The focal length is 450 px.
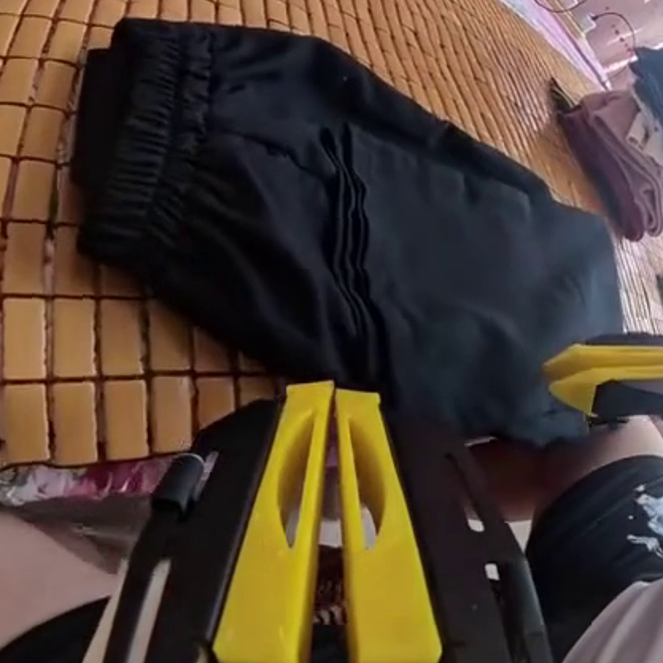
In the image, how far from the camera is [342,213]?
276 millimetres

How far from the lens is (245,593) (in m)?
0.064

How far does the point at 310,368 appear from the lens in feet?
0.763

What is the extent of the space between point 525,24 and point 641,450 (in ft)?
3.010

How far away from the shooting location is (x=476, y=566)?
0.068m

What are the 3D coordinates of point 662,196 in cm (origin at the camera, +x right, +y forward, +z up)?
(52.9, 59.4, 23.3)

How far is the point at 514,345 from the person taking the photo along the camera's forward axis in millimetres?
310

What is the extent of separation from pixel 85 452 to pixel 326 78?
0.923ft

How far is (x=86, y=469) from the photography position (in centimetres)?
20.8

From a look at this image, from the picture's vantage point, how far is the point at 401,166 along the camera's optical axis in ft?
1.111

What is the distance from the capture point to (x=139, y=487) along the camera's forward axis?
0.754 ft

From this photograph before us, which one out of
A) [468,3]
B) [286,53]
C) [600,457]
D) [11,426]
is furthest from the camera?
[468,3]

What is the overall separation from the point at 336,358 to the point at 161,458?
0.358 feet

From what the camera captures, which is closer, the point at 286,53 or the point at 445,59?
the point at 286,53

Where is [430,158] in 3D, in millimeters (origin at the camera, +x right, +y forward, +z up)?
(83, 367, 150)

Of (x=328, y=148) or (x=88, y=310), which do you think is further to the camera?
(x=328, y=148)

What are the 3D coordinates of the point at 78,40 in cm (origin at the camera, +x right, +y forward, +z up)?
(-16.8, 24.0, 19.9)

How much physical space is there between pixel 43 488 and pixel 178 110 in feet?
0.682

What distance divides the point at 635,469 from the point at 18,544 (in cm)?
55.3

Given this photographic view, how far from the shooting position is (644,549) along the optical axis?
311 millimetres

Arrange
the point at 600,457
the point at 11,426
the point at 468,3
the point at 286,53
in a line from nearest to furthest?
the point at 11,426 < the point at 286,53 < the point at 600,457 < the point at 468,3

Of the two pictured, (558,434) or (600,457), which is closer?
(558,434)

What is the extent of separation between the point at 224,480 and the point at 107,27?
1.077 feet
